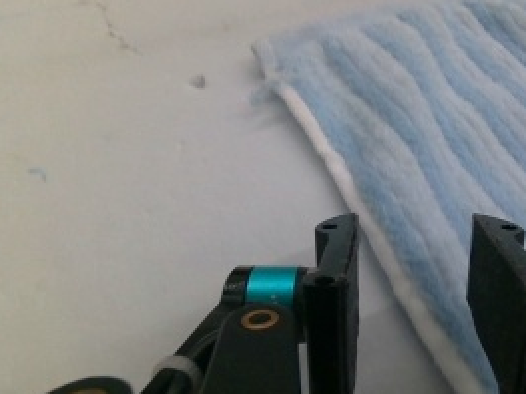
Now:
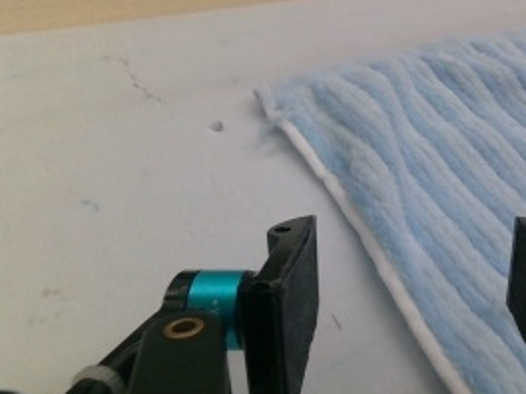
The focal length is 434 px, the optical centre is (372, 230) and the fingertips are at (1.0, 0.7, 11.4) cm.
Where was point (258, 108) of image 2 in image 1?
[254, 68]
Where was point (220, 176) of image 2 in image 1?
[195, 143]
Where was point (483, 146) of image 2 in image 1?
out of view
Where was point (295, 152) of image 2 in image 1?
[293, 121]
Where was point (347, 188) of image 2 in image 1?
[355, 172]
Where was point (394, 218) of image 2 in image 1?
[414, 220]
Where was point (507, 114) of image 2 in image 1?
out of view
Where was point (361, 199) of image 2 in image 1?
[373, 190]
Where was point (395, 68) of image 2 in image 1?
[429, 17]
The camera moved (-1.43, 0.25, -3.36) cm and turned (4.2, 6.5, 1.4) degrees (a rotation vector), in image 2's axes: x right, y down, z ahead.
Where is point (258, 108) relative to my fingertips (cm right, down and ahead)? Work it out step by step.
Match in image 1: (254, 68)
Lens distortion: small
Corrected for the turn = (254, 68) rotated by (-4.2, -6.5, -1.4) degrees = (199, 101)
Shift in x = 199 − 258 = -59 px
Pixels from centre = 199 − 372 = -173 px
Depth = (focal length × move right − pixels from centre × move ahead) ÷ shift = (434 × (-1.43) − (-173) × (-3.36)) ÷ (-59) = (-620.62 − 581.28) ÷ (-59) = -1201.9 ÷ (-59) = 20.4 cm
Right of the camera = (x − centre x) × depth ÷ focal length = (258 − 372) × 20.4 ÷ 434 = -5.4 cm
Down from the camera = (y − centre y) × depth ÷ focal length = (108 − 230) × 20.4 ÷ 434 = -5.7 cm
From the fingertips = (right, down, depth) − fingertips = (-5.4, -5.7, 20.4) − (1.0, 0.7, 11.4) = (-6.4, -6.4, 9.0) cm
If I closed now, would that point be between the fingertips? no
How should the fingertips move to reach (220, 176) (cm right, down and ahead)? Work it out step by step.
Match in image 1: (195, 143)
Lens distortion: small
Corrected for the turn = (195, 143) rotated by (-4.2, -6.5, -1.4) degrees = (135, 177)
Shift in x = 135 − 220 = -85 px
Pixels from centre = 135 − 372 = -237 px
Depth = (focal length × move right − pixels from centre × move ahead) ÷ shift = (434 × (-1.43) − (-237) × (-3.36)) ÷ (-85) = (-620.62 − 796.32) ÷ (-85) = -1416.94 ÷ (-85) = 16.7 cm
Right of the camera = (x − centre x) × depth ÷ focal length = (220 − 372) × 16.7 ÷ 434 = -5.8 cm
Down from the camera = (y − centre y) × depth ÷ focal length = (176 − 230) × 16.7 ÷ 434 = -2.1 cm
From the fingertips = (right, down, depth) − fingertips = (-5.8, -2.1, 16.7) − (1.0, 0.7, 11.4) = (-6.8, -2.8, 5.3) cm
If I closed now, would that point be between the fingertips? no
